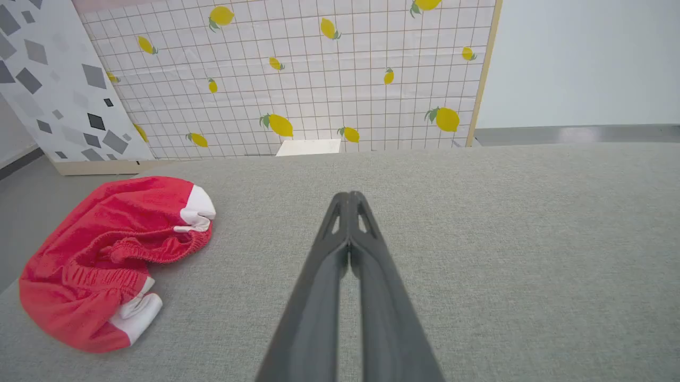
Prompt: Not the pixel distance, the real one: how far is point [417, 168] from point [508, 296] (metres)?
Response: 0.195 metres

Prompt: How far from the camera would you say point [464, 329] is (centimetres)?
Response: 19.3 centimetres

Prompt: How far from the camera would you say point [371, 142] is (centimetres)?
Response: 86.4 centimetres

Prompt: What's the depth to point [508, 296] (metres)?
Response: 0.210 metres

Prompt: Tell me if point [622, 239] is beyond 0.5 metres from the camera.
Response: no

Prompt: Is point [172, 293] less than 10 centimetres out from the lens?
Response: no

